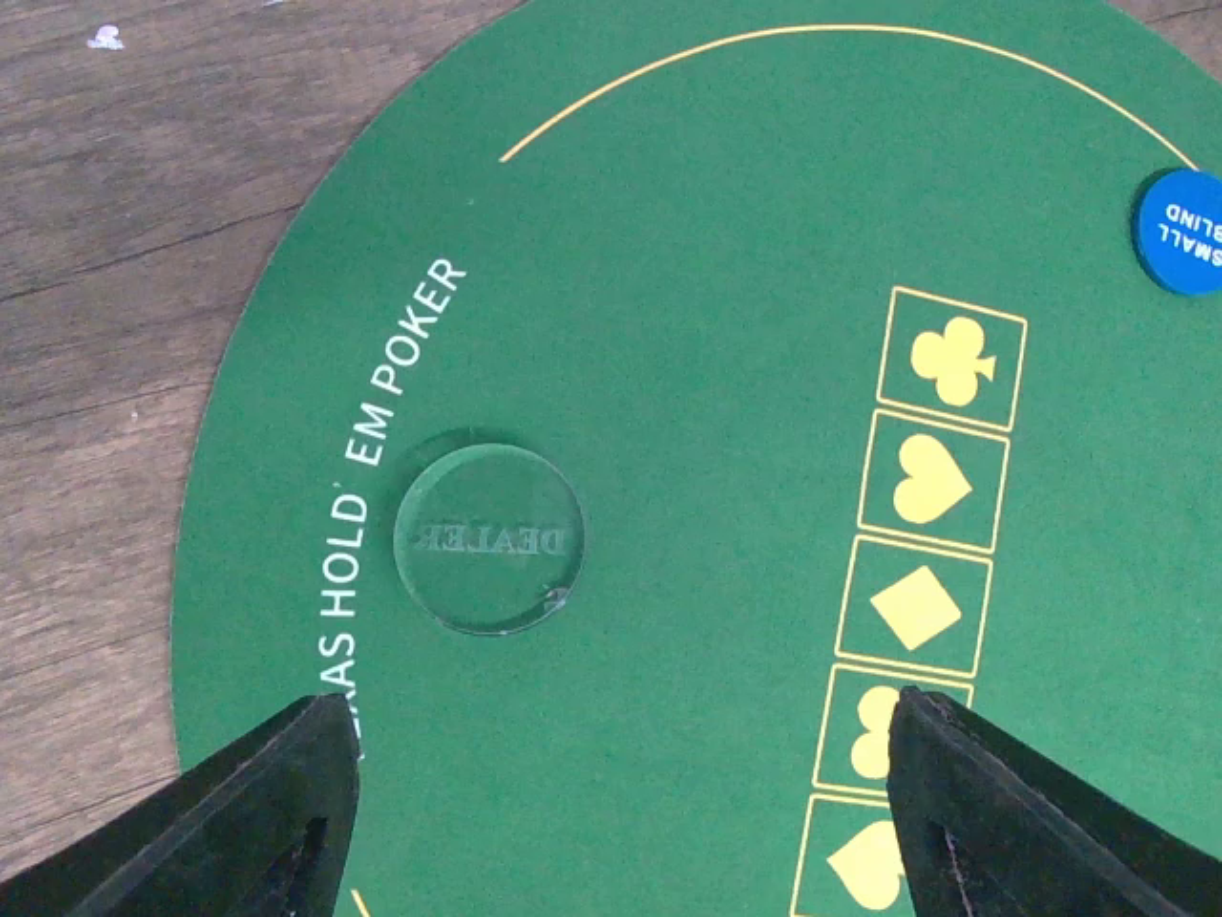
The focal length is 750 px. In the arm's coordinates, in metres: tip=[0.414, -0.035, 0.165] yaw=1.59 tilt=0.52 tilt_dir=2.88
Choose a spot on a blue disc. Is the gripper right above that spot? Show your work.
Blue disc: at (1177, 228)
Where the gripper would land: (552, 605)
Offset right in the picture: about 0.244 m
Offset up in the picture: about 0.136 m
Picture right, in the arm's axes = (cos(yaw), sin(yaw)) = (cos(1.59), sin(1.59)) = (-0.019, 1.000)
Picture up, in the arm's axes = (-sin(yaw), cos(yaw)) = (-1.000, -0.019)
Move = offset right * picture right + offset up * picture up = 0.244 * (-0.019, 1.000) + 0.136 * (-1.000, -0.019) = (-0.141, 0.241) m
Target = tip + move = (0.414, -0.035) + (-0.141, 0.241) = (0.273, 0.206) m
Distance to move = sqrt((-0.141)^2 + 0.241^2) = 0.279 m
Lined up (within 0.02 m)? 0.279 >= 0.02, so no
